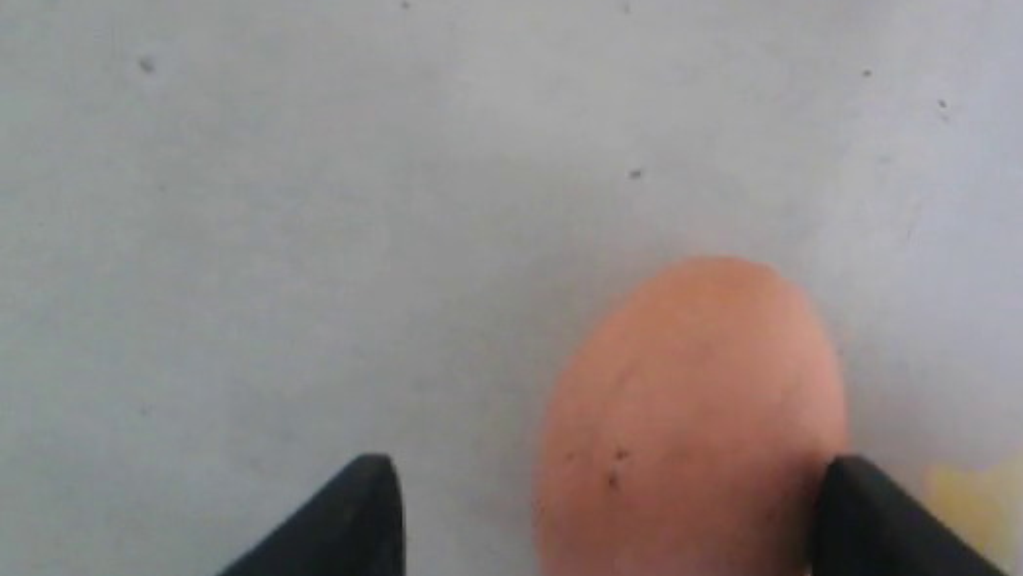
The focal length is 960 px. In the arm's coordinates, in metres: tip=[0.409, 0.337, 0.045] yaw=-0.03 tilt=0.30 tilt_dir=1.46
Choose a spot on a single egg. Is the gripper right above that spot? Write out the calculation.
Single egg: pixel (686, 465)
Where the gripper would land: (617, 525)
Offset right in the image ≈ 0.008 m
Offset up in the image ≈ 0.008 m
Image right, in the arm's axes = (cos(yaw), sin(yaw)) = (cos(-0.03), sin(-0.03)) = (1.000, -0.030)
Image up, in the arm's axes = (-sin(yaw), cos(yaw)) = (0.030, 1.000)
Move = offset right · image right + offset up · image up = 0.008 · (1.000, -0.030) + 0.008 · (0.030, 1.000) = (0.008, 0.008) m
Goal = tip + move = (0.409, 0.337) + (0.008, 0.008) = (0.417, 0.345) m
Length of the move = √(0.008² + 0.008²) = 0.011 m
Lined up (within 0.02 m)? 0.011 < 0.02, so yes
